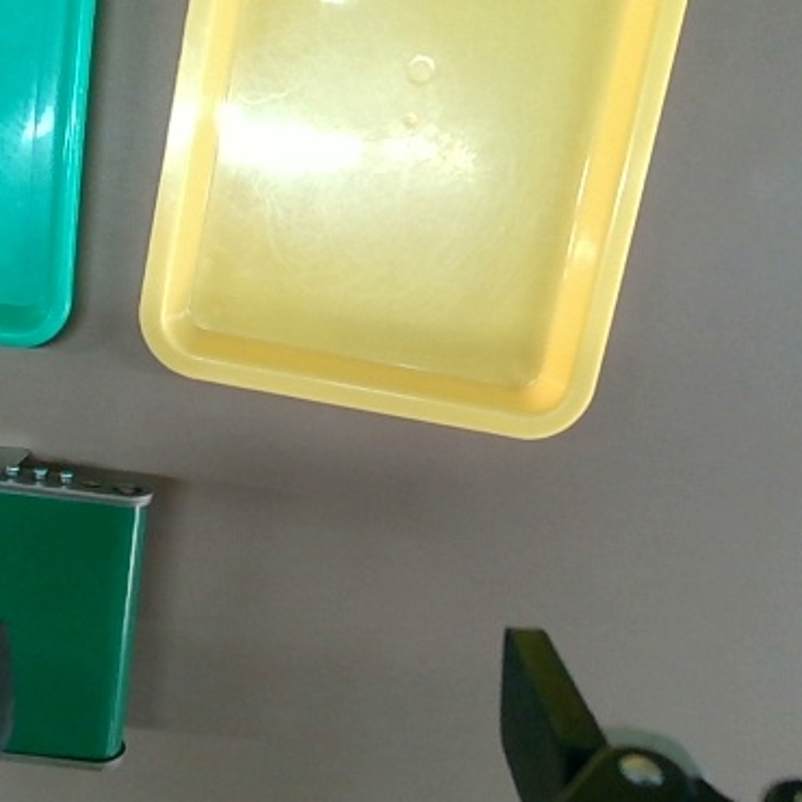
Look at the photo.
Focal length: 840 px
By how much, and which way, is the yellow tray at (436, 7) off to the side of the gripper (millimeters)?
80 to the right
Based on the wrist camera, what up or down move of the end effector aligns it with the yellow tray at (436, 7) (millimeters)?
212 up
If the hand keeps moving straight where it points, how far until the fingertips are level with the yellow tray at (436, 7) (millimeters)?
338
